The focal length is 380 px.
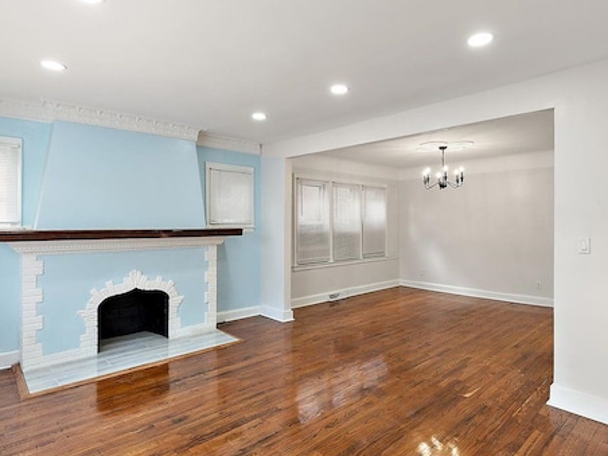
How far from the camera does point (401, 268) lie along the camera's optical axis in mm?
8235

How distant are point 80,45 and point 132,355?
3.02 metres

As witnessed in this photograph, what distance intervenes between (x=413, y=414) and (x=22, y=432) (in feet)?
8.98

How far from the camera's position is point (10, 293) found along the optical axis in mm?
3891

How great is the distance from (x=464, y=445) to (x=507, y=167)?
5393 millimetres

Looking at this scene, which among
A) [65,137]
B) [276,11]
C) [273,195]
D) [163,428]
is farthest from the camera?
[273,195]

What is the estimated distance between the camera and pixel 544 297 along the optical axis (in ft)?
20.0

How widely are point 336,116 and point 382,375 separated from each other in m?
2.71

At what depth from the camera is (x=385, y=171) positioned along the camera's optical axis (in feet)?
25.8

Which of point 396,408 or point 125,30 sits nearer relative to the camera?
point 125,30

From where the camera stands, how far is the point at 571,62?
2.63m

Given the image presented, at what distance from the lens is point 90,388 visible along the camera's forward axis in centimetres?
339

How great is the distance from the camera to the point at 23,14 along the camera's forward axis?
2.15 m

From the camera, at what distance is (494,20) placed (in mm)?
2103

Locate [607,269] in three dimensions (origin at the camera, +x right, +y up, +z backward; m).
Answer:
(2.17, -0.30, -2.61)

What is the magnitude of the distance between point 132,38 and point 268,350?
10.6 feet

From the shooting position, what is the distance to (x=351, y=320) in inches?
215

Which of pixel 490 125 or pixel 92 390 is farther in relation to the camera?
pixel 490 125

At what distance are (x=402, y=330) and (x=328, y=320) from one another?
3.56 ft

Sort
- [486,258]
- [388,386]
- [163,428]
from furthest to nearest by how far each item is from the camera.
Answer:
[486,258]
[388,386]
[163,428]

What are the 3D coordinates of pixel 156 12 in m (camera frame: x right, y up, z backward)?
(-0.80, 1.18, -2.10)

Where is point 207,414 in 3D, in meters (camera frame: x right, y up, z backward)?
(-0.70, -1.39, -2.86)

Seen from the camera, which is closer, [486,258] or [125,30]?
[125,30]
